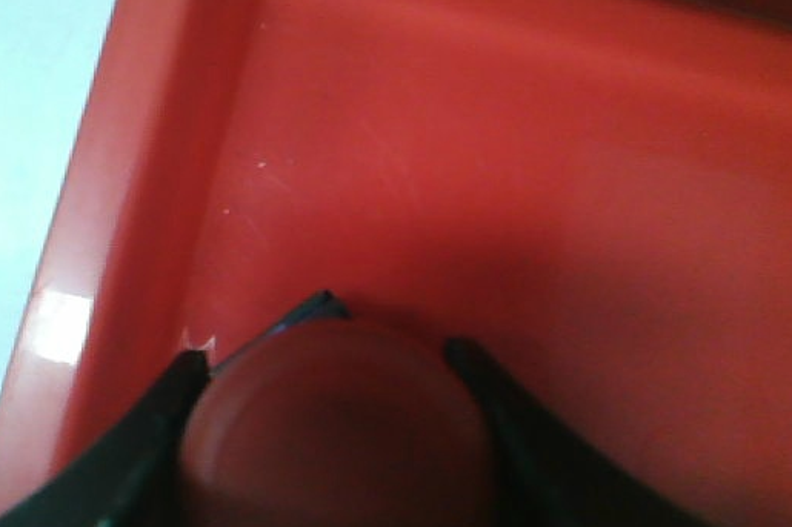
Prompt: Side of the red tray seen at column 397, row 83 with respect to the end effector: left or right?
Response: right

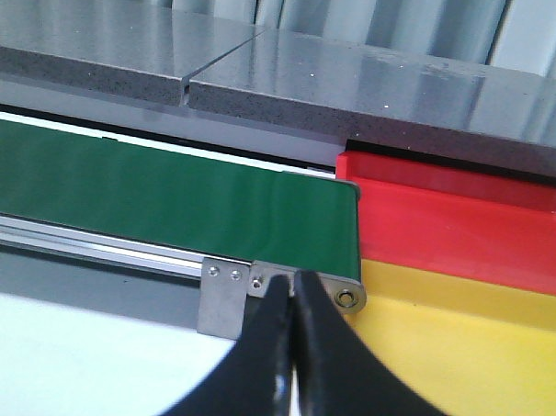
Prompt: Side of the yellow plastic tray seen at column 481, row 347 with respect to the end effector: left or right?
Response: right

